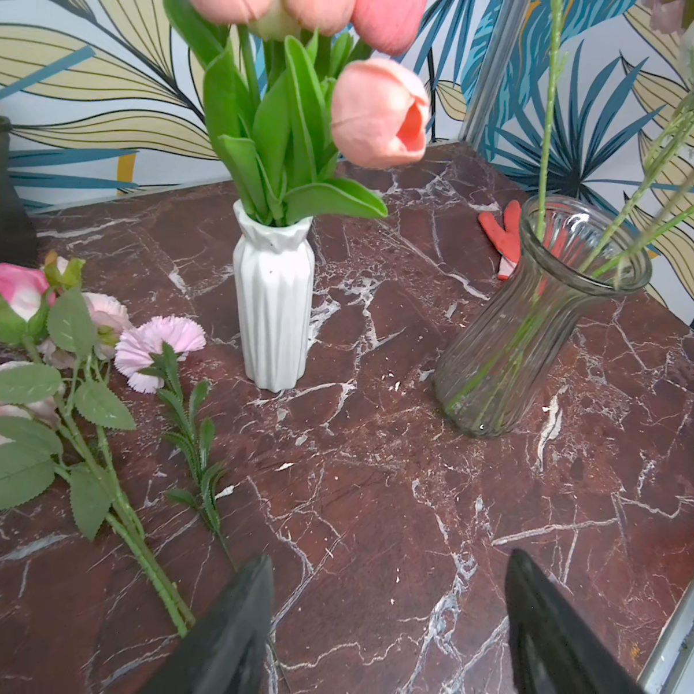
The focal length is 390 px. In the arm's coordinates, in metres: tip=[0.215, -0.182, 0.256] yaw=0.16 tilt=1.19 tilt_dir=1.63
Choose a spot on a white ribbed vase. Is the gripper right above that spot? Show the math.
White ribbed vase: at (273, 313)
Going straight down, the gripper lands at: (301, 656)
Gap right in the image ≈ -0.060 m
Gap up in the image ≈ 0.196 m
Image right, in the arm's axes = (cos(yaw), sin(yaw)) = (cos(0.16), sin(0.16)) = (0.987, 0.159)
Image up, in the arm's axes = (-sin(yaw), cos(yaw)) = (-0.159, 0.987)
Move = gap right · image right + gap up · image up = -0.060 · (0.987, 0.159) + 0.196 · (-0.159, 0.987) = (-0.090, 0.184) m
Target = tip + move = (0.215, -0.182) + (-0.090, 0.184) = (0.125, 0.002) m
Length of the move = √((-0.090)² + 0.184²) = 0.205 m
Lined up (within 0.02 m)? 0.205 ≥ 0.02, so no
